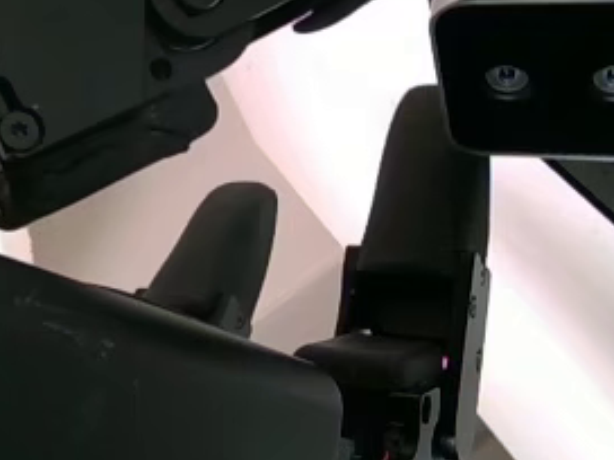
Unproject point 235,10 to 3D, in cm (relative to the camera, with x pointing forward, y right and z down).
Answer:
(9.1, -0.7, -2.3)

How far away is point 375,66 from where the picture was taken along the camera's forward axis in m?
0.39

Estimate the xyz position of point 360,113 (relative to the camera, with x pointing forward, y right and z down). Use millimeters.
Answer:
(464, 27, -61)

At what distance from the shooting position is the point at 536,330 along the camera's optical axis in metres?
0.44

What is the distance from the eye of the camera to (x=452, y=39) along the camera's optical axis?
13.8cm

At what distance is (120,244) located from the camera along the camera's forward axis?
1.32m

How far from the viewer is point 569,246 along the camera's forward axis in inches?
12.79

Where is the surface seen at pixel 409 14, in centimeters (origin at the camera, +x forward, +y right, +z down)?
(31.2, 3.6, -7.7)

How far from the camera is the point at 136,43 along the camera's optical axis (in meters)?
0.09

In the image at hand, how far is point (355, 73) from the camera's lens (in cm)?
42.3

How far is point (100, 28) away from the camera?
0.09 meters

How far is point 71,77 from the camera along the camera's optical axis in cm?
8.3

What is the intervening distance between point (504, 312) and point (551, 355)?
38 millimetres
